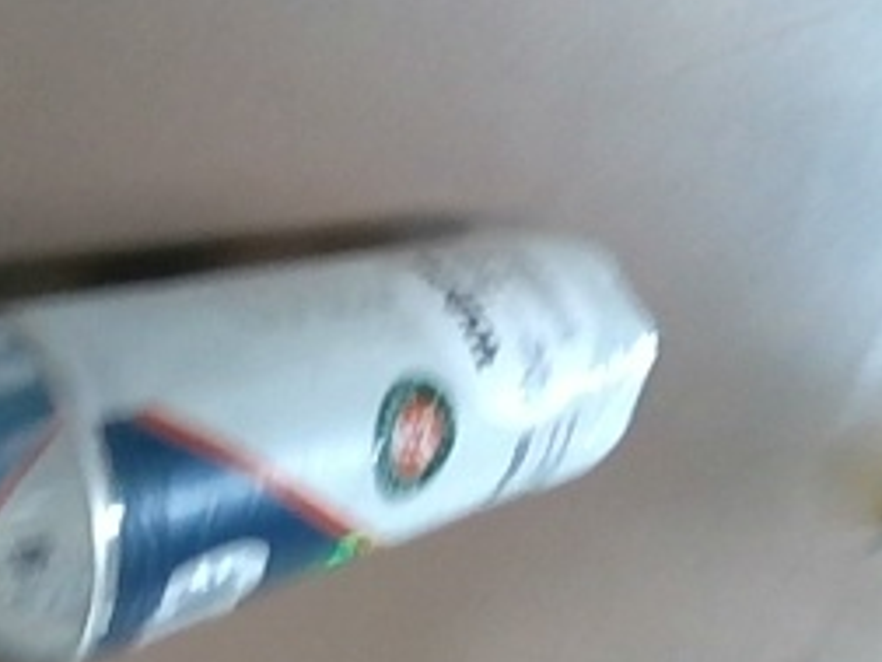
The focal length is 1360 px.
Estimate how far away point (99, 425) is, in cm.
25.8
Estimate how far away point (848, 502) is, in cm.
90.5
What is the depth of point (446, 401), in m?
0.331
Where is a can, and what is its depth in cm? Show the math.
Position in the image: (246, 446)
Edges: (248, 272), (294, 577)
Apparent size = √((294 - 248)² + (577 - 272)²) = 308 px
Actual size ≈ 7.0 cm
Distance from the camera = focal length · actual size / apparent size = 1360 · 7.0 / 308 = 30.9 cm
